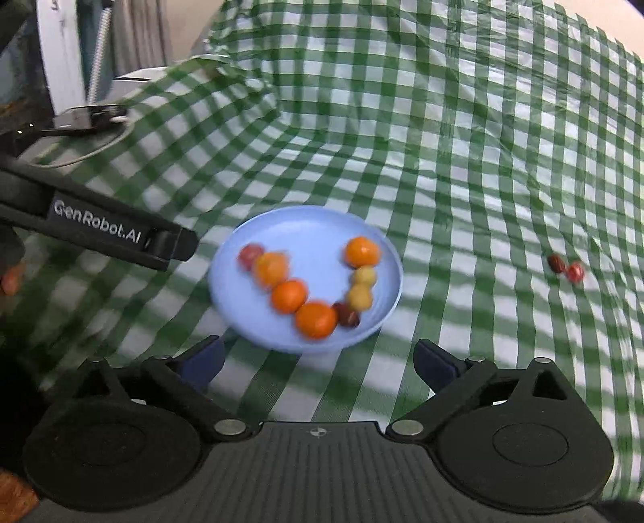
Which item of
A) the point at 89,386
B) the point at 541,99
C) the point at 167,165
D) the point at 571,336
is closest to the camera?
the point at 89,386

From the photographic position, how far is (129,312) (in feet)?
0.89

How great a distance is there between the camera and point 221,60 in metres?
0.41

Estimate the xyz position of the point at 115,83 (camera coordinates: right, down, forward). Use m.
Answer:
(-0.377, -0.341, 0.376)

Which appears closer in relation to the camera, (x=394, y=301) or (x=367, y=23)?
(x=394, y=301)

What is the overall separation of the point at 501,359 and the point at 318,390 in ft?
0.62

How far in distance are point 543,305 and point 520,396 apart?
1.138 feet

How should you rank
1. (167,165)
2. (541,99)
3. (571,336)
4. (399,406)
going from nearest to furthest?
(399,406)
(571,336)
(167,165)
(541,99)

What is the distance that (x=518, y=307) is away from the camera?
0.31m

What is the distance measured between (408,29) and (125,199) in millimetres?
567

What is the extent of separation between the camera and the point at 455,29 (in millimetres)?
397

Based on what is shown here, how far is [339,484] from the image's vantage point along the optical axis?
4.1cm

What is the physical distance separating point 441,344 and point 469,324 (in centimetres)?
4.5

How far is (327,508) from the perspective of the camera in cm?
3.6

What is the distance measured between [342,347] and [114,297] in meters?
0.26

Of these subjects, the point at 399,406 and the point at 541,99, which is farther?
the point at 541,99

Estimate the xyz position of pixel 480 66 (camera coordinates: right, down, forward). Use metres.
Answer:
(0.308, -0.389, 0.419)

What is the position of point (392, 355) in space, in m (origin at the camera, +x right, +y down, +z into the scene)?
(0.068, 0.082, 0.270)

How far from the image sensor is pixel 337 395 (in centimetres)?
24.4

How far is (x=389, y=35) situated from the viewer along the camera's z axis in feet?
1.46

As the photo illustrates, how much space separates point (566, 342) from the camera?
271mm

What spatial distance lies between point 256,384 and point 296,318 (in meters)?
0.07

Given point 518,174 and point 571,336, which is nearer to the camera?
point 571,336
